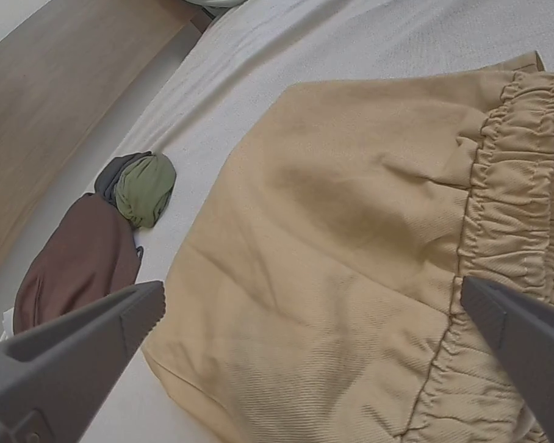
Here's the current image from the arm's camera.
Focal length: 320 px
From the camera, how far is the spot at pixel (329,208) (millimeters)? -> about 139 millimeters
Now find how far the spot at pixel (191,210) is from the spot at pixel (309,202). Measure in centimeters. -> about 23 centimeters
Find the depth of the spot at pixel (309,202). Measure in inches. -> about 6 inches
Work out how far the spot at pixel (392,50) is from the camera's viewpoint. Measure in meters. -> about 0.24 meters
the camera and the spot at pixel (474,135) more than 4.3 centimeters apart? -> yes
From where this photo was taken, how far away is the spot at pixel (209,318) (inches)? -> about 6 inches
